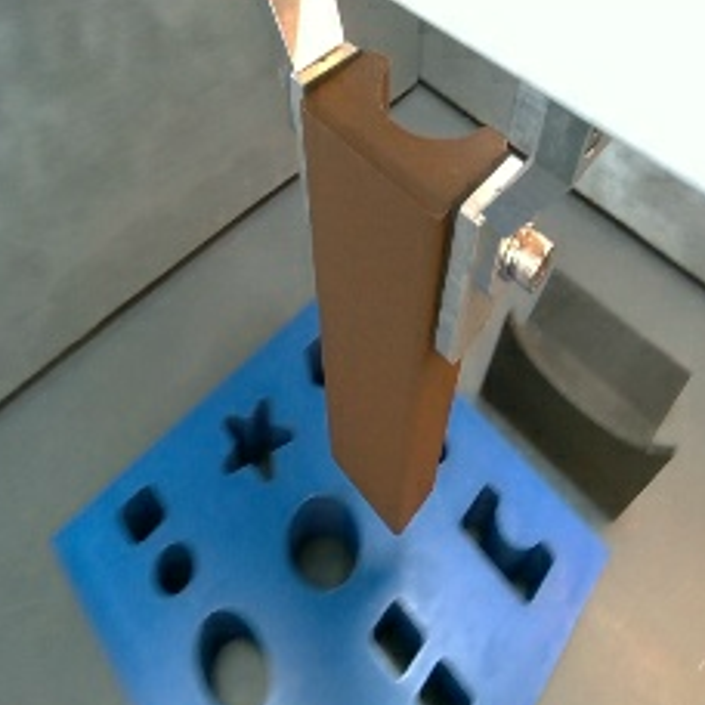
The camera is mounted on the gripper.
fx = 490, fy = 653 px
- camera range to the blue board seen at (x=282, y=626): 0.250 m
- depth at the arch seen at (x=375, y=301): 0.145 m
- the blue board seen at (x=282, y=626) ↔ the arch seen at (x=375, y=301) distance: 0.163 m
